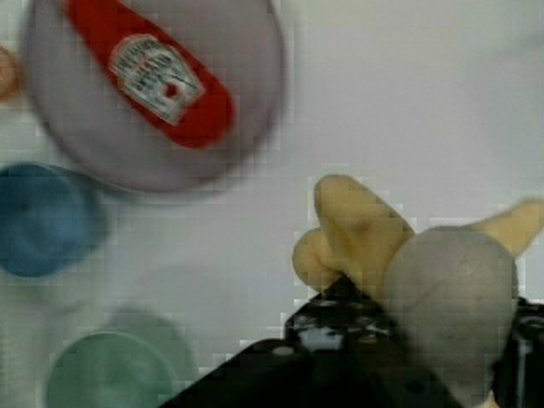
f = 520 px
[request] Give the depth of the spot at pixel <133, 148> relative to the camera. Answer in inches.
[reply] 20.6 in
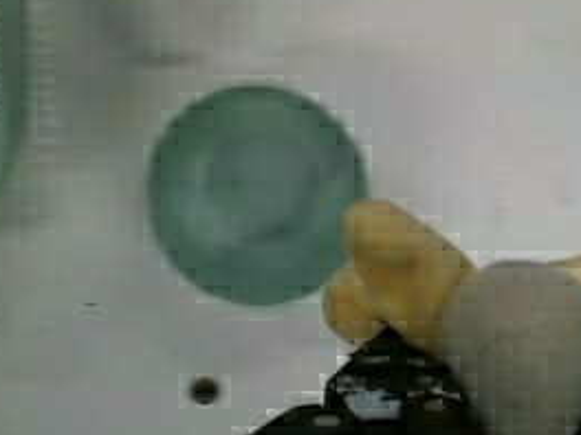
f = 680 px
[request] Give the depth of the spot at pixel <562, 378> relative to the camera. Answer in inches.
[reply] 4.7 in
